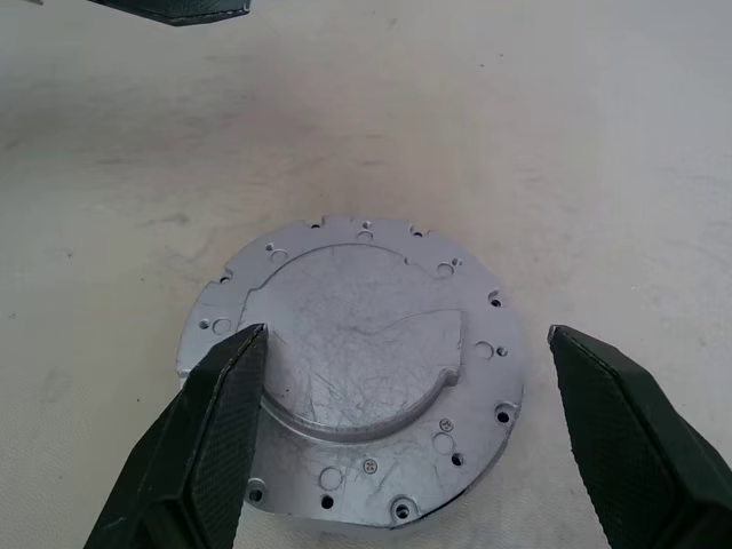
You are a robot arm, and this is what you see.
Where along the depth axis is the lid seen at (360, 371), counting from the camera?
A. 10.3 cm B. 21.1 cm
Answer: A.
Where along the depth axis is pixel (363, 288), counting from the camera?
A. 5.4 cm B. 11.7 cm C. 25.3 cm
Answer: B.
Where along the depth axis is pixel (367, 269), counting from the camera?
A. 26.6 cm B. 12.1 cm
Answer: B.
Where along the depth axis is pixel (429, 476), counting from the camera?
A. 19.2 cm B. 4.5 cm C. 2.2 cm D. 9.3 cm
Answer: D.
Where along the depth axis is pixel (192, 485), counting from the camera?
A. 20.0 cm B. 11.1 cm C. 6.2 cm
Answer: C.
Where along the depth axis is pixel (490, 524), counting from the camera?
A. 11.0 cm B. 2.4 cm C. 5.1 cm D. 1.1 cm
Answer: A.
